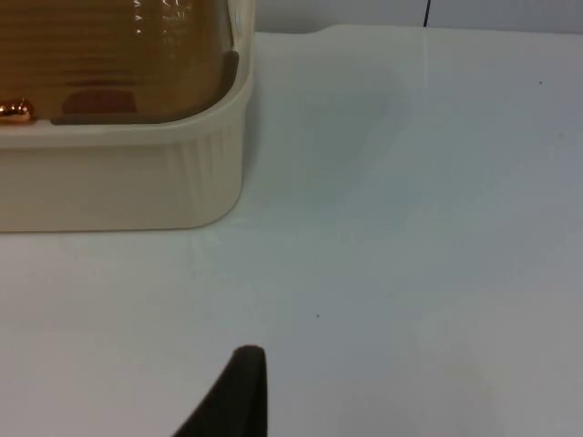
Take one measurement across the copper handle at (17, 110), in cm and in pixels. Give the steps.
Real size ≈ 1.7 cm
Edges: (17, 99), (17, 124)
Apparent size = 124 − 99 = 25 px
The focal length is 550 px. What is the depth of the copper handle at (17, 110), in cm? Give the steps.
Distance from the camera = focal length × real size / apparent size = 550 × 1.7 / 25 = 37.4 cm
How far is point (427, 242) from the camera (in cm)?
49.3
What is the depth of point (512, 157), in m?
0.567
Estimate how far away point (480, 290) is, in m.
0.460
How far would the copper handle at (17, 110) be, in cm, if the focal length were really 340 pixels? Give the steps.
Distance from the camera = focal length × real size / apparent size = 340 × 1.7 / 25 = 23.1 cm
